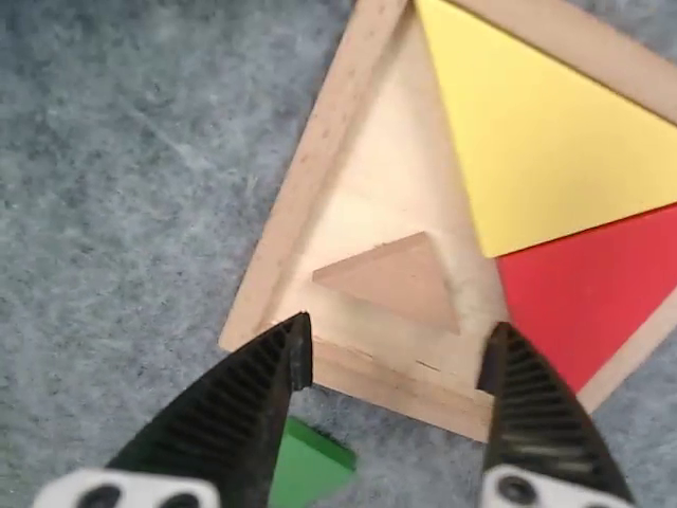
### distance from camera to the spot at pixel (16, 192)?
Estimated at 134 mm.

### If I'm looking through this camera, how far away is the tray at pixel (318, 170)?
About 120 mm.

### camera to the spot at pixel (89, 57) distance pls
Estimated at 117 mm.

### What's the distance from my viewpoint to the spot at pixel (41, 322)?
Its depth is about 154 mm.

### In three-dimensional space, how far apart are the spot at pixel (122, 110) and the tray at pixel (318, 170)?
~53 mm

